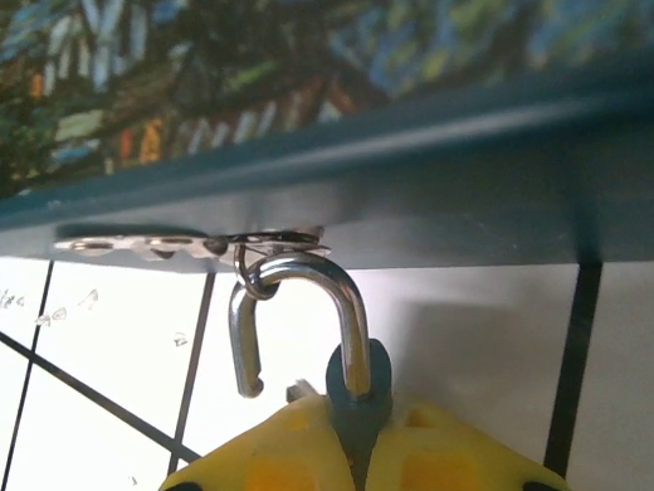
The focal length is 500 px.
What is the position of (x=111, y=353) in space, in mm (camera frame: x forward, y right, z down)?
(172, -73, 37)

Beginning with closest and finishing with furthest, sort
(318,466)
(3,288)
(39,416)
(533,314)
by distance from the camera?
(318,466)
(533,314)
(39,416)
(3,288)

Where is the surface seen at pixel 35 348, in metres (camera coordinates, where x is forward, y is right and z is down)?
(0.205, -0.118, 0.042)

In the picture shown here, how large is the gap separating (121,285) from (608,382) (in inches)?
5.94

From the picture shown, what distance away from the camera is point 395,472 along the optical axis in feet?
0.216

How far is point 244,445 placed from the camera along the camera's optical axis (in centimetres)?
7.4

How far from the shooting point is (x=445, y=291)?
0.333ft

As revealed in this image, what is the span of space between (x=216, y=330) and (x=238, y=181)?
4.00 inches

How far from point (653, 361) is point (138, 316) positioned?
145mm

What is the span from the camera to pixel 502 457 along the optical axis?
0.068m

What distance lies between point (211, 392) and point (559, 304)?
9.5 cm

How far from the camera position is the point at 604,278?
0.084 metres

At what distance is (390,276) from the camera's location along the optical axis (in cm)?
10.9

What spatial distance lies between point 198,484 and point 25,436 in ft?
0.579

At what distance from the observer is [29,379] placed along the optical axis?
0.205 metres

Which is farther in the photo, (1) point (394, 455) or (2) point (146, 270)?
(2) point (146, 270)

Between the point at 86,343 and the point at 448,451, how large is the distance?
0.154 m

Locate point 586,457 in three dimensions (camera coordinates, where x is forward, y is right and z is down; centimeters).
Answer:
(8.2, 4.4, 3.6)

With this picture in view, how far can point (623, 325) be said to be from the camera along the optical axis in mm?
81

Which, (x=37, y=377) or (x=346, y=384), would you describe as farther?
(x=37, y=377)

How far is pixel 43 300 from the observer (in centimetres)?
20.8

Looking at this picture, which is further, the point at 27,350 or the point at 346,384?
the point at 27,350

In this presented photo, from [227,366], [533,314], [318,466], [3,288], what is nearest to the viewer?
[318,466]
